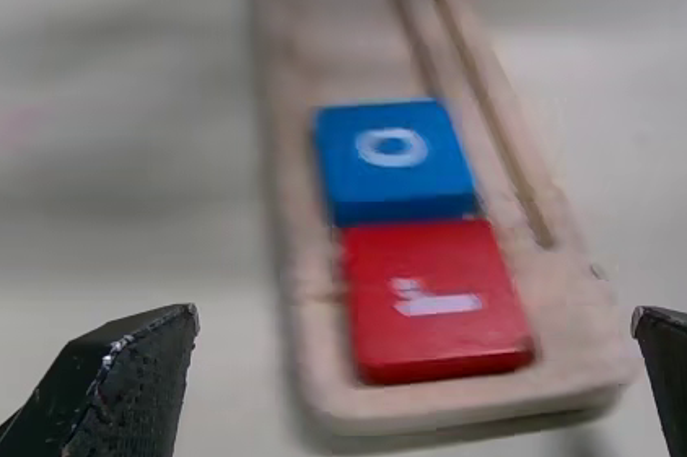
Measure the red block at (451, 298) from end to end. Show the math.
Real size ≈ 3.2 cm
Opposite edges: (349, 308), (514, 292)
Apparent size = √((514 - 349)² + (308 - 292)²) = 166 px
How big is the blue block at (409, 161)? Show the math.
Real size ≈ 3.2 cm
Opposite edges: (322, 168), (464, 157)
Apparent size = √((464 - 322)² + (168 - 157)²) = 142 px
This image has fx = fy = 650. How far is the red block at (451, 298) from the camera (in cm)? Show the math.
Distance from the camera = focal length · real size / apparent size = 650 · 3.2 / 166 = 12.5 cm
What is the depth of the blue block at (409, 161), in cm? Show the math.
Distance from the camera = focal length · real size / apparent size = 650 · 3.2 / 142 = 14.6 cm
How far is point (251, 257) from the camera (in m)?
0.137
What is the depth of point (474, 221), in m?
0.136
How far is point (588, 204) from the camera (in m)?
0.153
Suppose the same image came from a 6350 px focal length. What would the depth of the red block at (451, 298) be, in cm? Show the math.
Distance from the camera = focal length · real size / apparent size = 6350 · 3.2 / 166 = 122.4 cm
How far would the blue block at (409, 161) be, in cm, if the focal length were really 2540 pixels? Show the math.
Distance from the camera = focal length · real size / apparent size = 2540 · 3.2 / 142 = 57.2 cm
